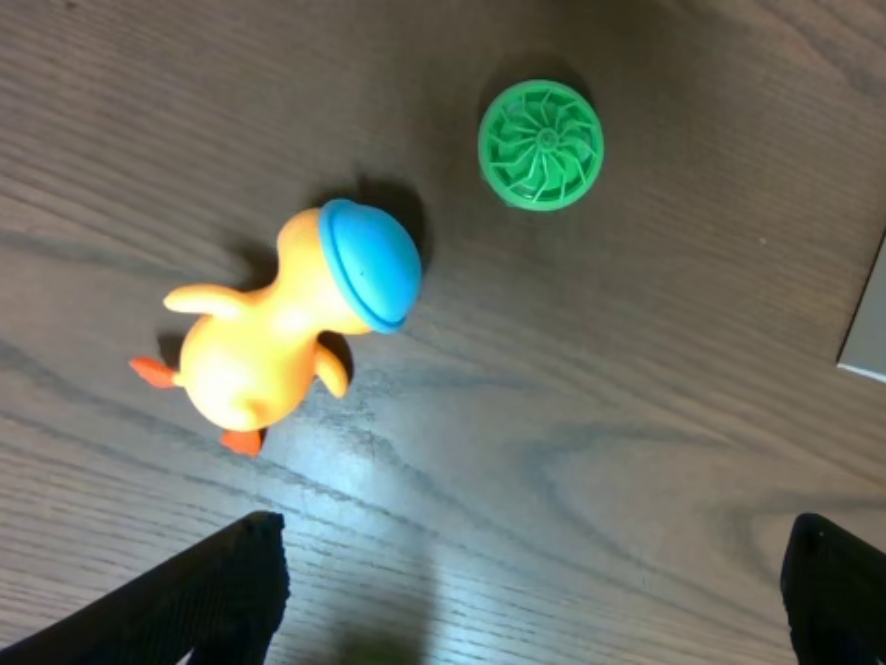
Q1. Up or down in the image to point at the little green ridged wheel?
A1. Up.

Q2. fingers to the blue cap how far
A2. Approx. 14.8 centimeters.

Q3. Figure out the distance from the fingertips to the toy @ <344, 289>.
A3. Approx. 14.3 centimeters.

Q4. Is the gripper going to be short of the little green ridged wheel even after moving 32 centimeters in the direction it points?
A4. No.

